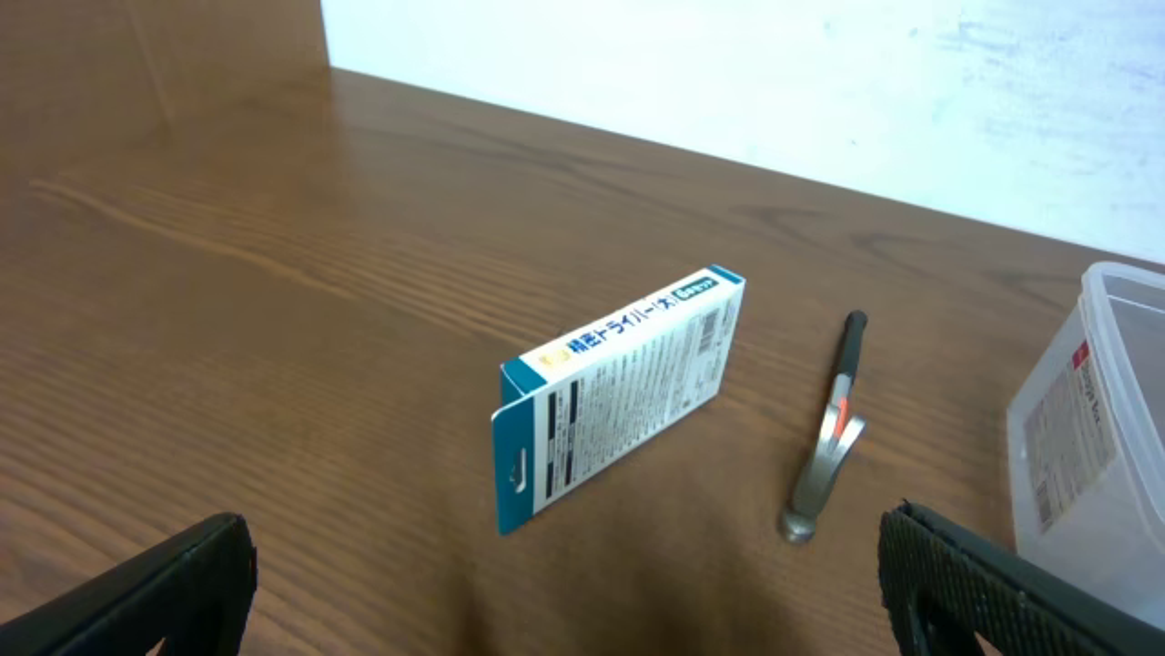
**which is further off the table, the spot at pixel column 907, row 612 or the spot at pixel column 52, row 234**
The spot at pixel column 907, row 612 is higher.

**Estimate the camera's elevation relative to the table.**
The camera is at 24.0 cm.

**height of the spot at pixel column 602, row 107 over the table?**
Its height is 2.3 cm.

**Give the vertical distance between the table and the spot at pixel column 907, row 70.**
Its height is 11.4 cm.

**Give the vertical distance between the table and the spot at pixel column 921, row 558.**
It's 16.7 cm up.

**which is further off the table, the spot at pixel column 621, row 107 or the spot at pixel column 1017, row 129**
The spot at pixel column 1017, row 129 is higher.

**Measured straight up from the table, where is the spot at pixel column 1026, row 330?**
Its height is 0.0 cm.

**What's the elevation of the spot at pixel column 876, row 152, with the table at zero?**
Its height is 4.1 cm.

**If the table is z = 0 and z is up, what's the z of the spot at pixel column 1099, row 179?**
It's 6.0 cm up.

